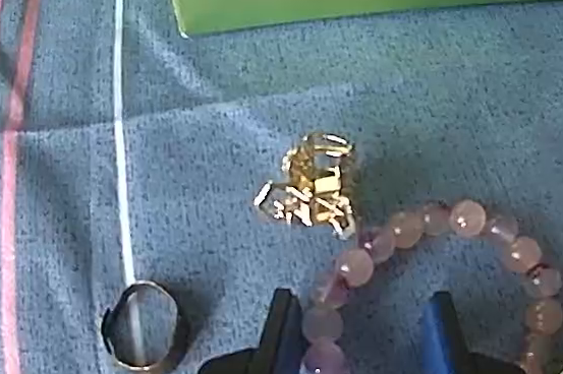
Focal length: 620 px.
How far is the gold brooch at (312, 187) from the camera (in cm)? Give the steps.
True span ≈ 2.2 cm
Endpoints: (302, 225), (327, 132)
Span in pixels = √((327 - 302)² + (225 - 132)²) = 96 px
Depth = focal length · true span / span in pixels = 620 · 2.2 / 96 = 14.2 cm
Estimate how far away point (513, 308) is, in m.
0.131
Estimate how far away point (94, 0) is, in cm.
18.3
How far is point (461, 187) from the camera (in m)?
0.148
